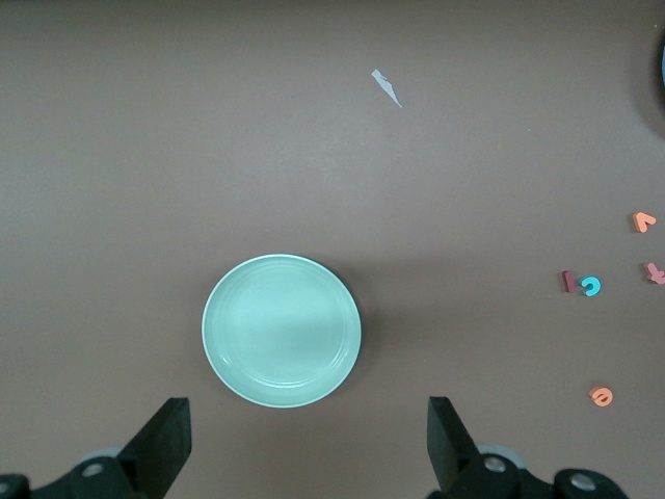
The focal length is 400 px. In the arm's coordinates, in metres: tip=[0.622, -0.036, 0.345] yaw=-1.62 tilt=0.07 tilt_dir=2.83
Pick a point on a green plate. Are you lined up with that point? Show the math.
Green plate: at (282, 331)
Going straight down, the gripper lands at: (332, 260)
Error right in the image ~ -0.067 m
Error up in the image ~ -0.088 m
Image right, in the arm's axes = (cos(yaw), sin(yaw)) = (cos(-1.62), sin(-1.62)) = (-0.049, -0.999)
Image up, in the arm's axes = (-sin(yaw), cos(yaw)) = (0.999, -0.049)
Move = error right * image right + error up * image up = -0.067 * (-0.049, -0.999) + (-0.088) * (0.999, -0.049) = (-0.085, 0.071) m
Goal = tip + move = (0.622, -0.036) + (-0.085, 0.071) = (0.537, 0.035) m
Distance to move = sqrt((-0.085)**2 + 0.071**2) = 0.111 m
Lined up (within 0.02 m)? 0.111 >= 0.02, so no
